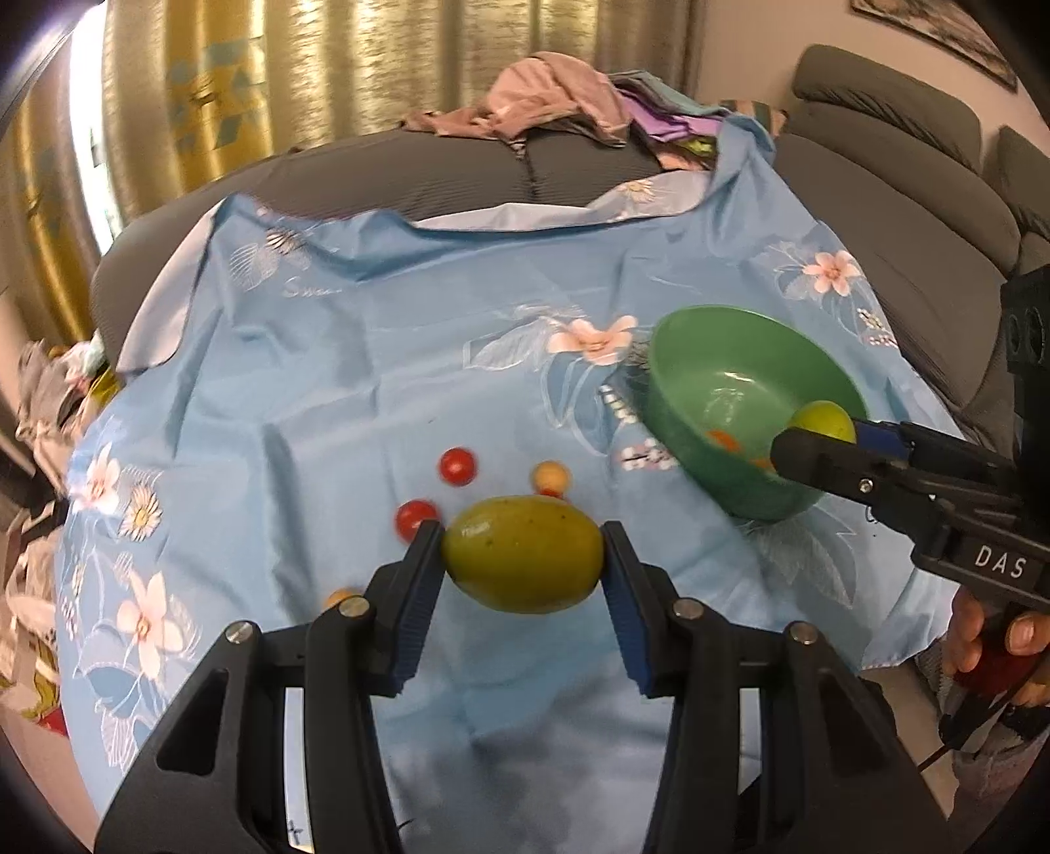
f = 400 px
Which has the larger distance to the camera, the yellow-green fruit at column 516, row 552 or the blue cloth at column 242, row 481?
The blue cloth
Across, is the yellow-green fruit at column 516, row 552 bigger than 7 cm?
No
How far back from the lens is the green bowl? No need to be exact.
36 cm
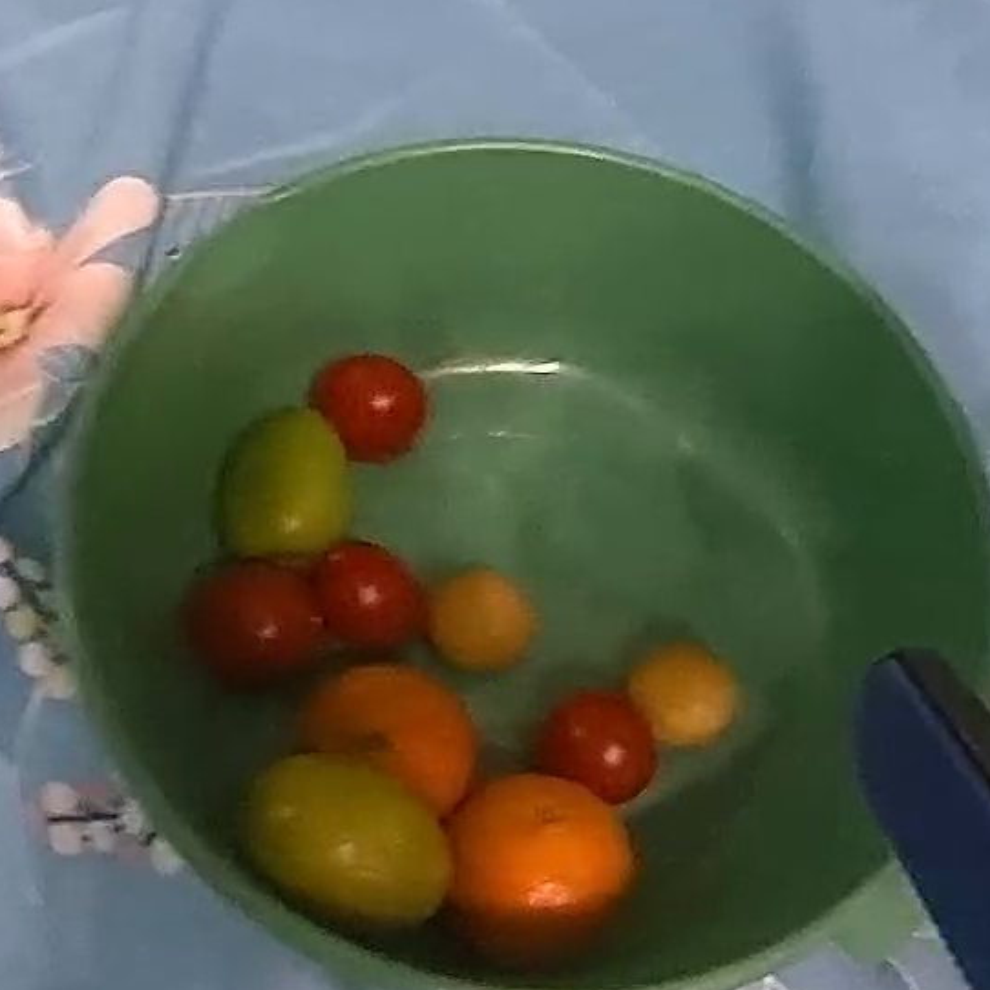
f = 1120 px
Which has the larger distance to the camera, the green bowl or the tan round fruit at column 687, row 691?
The green bowl
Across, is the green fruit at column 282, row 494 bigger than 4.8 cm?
No
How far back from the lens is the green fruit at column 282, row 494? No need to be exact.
27 cm
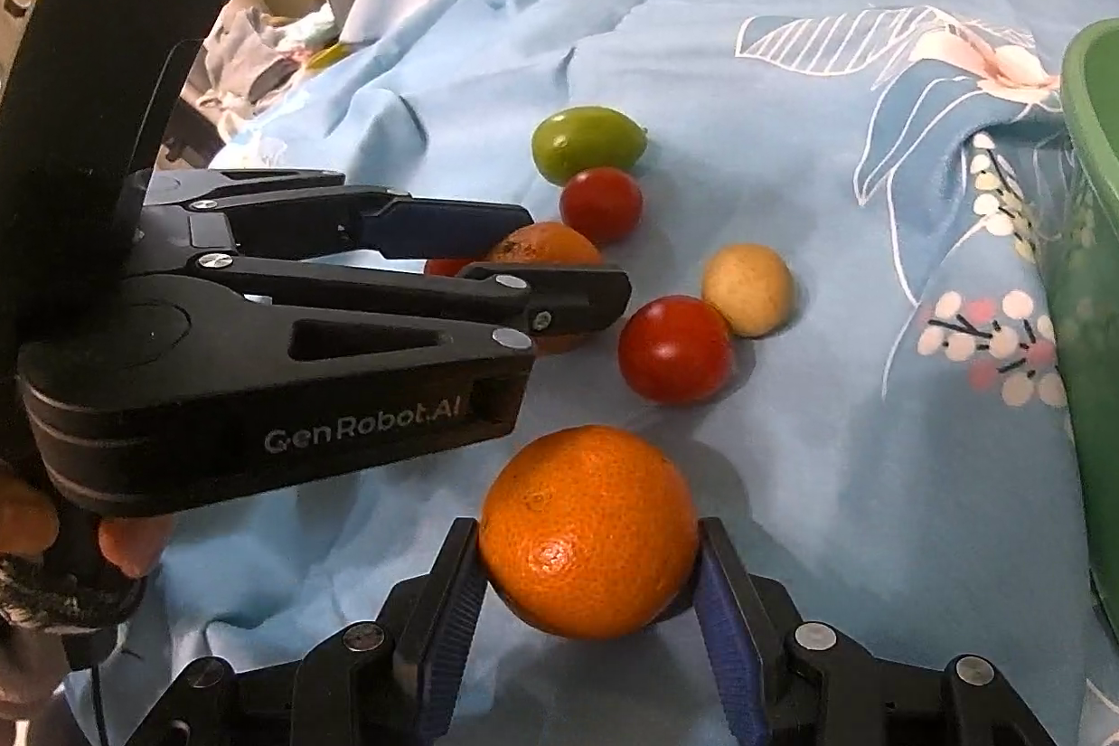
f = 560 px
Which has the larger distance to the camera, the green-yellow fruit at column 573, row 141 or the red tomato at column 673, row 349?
The green-yellow fruit
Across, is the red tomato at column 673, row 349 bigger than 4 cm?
No
